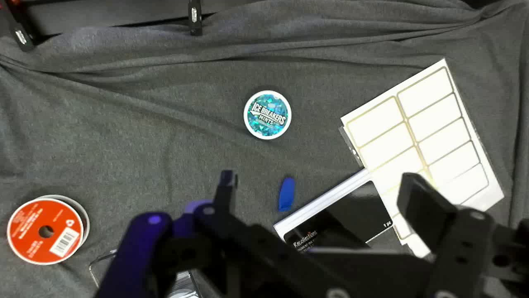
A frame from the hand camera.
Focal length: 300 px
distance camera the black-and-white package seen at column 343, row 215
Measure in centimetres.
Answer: About 52.6 centimetres
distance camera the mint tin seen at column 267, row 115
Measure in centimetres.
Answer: About 47.7 centimetres
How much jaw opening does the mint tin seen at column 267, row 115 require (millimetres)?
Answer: About 76 millimetres
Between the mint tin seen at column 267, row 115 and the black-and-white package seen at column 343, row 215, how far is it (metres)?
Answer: About 0.219 metres
